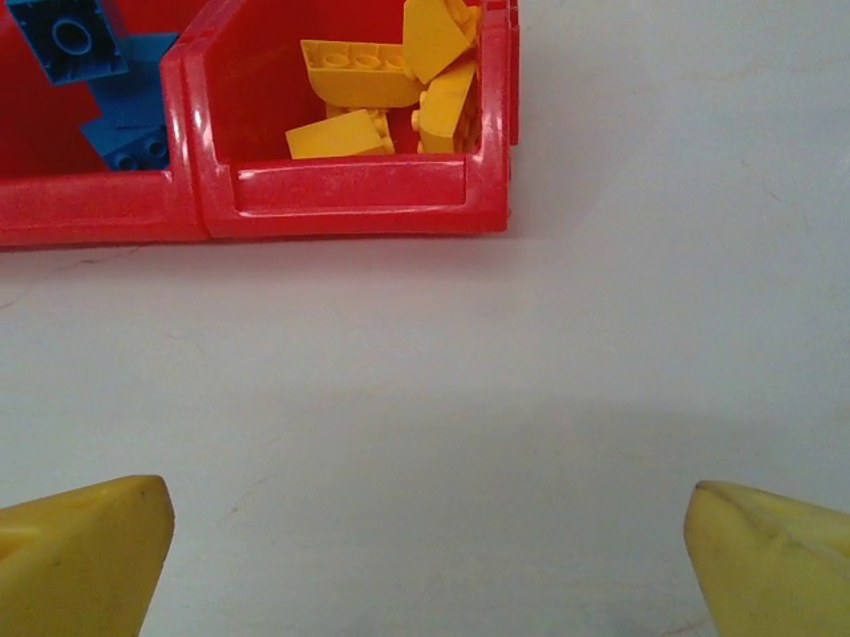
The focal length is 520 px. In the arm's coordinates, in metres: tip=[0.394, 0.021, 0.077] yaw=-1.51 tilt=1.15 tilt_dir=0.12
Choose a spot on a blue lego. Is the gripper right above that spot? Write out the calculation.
Blue lego: at (72, 36)
Spot straight below the gripper: (459, 582)
Error right in the image ≈ -0.144 m
Error up in the image ≈ 0.189 m
Image right, in the arm's axes = (cos(yaw), sin(yaw)) = (cos(-1.51), sin(-1.51)) = (0.061, -0.998)
Image up, in the arm's axes = (-sin(yaw), cos(yaw)) = (0.998, 0.061)
Move = error right · image right + error up · image up = -0.144 · (0.061, -0.998) + 0.189 · (0.998, 0.061) = (0.180, 0.155) m
New position = tip + move = (0.394, 0.021) + (0.180, 0.155) = (0.574, 0.176) m
Length of the move = √(0.180² + 0.155²) = 0.238 m
Lined up (within 0.02 m)? 0.238 ≥ 0.02, so no
